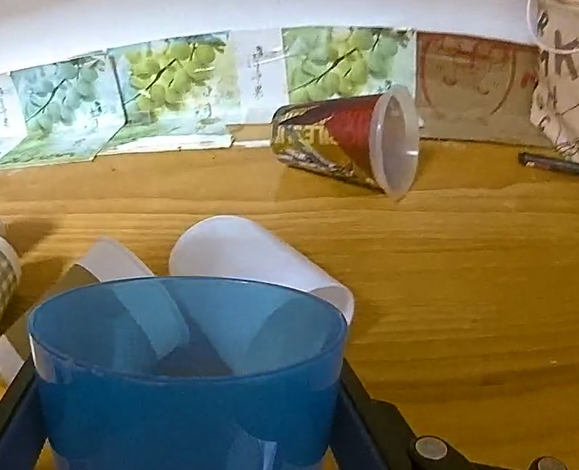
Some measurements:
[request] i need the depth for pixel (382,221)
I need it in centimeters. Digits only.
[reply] 33.2
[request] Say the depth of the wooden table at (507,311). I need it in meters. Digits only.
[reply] 0.253
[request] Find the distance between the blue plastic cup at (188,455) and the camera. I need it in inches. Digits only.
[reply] 2.8
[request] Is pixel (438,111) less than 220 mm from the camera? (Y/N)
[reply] N
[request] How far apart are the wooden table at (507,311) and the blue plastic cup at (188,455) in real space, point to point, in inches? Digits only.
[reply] 9.4
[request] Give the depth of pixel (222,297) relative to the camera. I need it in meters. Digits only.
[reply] 0.122
